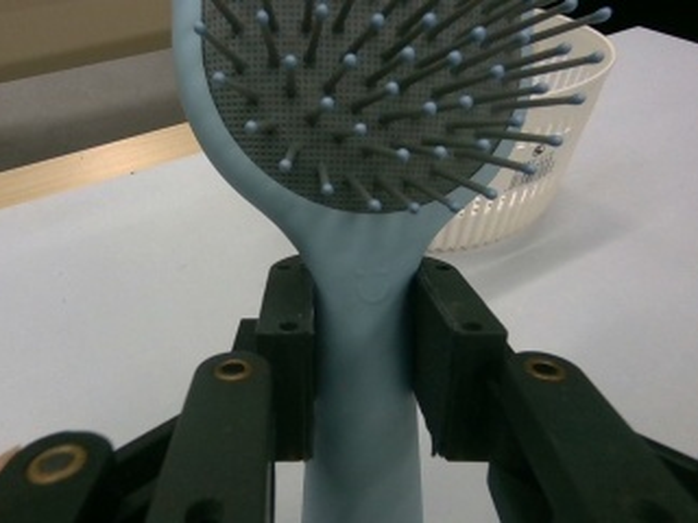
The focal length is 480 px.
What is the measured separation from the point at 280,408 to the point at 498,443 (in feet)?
0.115

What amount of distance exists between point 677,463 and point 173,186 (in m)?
0.345

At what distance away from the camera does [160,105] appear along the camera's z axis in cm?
186.3

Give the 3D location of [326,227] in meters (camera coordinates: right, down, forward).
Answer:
(-0.004, -0.006, 0.086)

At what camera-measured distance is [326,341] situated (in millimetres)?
92

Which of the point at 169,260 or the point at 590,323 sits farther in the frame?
the point at 169,260

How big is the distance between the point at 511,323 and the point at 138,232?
24.2cm

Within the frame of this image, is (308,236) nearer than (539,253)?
Yes

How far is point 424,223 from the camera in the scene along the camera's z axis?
0.287 ft

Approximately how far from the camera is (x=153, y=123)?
1767 mm

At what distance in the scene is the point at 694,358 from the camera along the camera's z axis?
248mm

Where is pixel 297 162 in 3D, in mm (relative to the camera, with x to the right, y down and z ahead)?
(-9, -18, 84)

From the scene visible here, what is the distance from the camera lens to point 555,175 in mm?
284

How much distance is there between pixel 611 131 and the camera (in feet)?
1.351

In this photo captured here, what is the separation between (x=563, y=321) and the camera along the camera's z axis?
0.264 meters

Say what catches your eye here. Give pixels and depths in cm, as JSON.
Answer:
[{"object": "brush", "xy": [365, 327], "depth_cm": 9.0}]

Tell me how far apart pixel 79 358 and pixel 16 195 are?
222 mm
